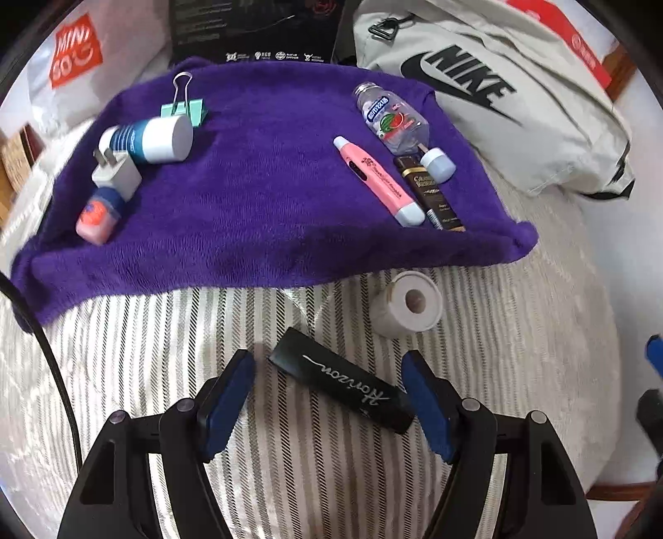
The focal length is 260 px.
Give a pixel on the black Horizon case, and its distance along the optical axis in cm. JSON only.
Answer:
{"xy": [342, 379], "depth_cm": 11.4}

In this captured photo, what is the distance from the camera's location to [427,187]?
0.534 ft

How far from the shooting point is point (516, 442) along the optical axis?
0.05m

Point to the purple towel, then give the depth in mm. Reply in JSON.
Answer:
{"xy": [257, 207], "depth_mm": 145}

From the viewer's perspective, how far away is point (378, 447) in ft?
0.37

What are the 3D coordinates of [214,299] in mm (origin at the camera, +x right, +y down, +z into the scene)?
(-61, 6, 127)

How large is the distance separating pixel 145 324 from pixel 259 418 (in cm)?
8.2

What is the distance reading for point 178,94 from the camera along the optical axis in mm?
141

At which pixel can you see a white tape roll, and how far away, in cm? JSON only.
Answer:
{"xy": [406, 305], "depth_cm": 12.2}

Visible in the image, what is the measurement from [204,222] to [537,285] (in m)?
0.27

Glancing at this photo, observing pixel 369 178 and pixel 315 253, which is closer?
pixel 315 253

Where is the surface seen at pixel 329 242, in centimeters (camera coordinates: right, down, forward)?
(0.1, -1.9, 10.9)

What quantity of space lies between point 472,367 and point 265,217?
15.9 centimetres

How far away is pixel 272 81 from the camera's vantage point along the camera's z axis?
182mm

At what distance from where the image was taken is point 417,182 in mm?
163

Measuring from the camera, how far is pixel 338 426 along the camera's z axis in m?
0.12

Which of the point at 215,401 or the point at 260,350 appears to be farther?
the point at 260,350

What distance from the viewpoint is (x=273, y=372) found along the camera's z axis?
0.12 meters

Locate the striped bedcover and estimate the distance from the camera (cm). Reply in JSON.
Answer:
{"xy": [166, 373], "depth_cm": 10.9}

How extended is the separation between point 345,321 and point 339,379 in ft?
0.11

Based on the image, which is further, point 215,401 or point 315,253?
point 315,253
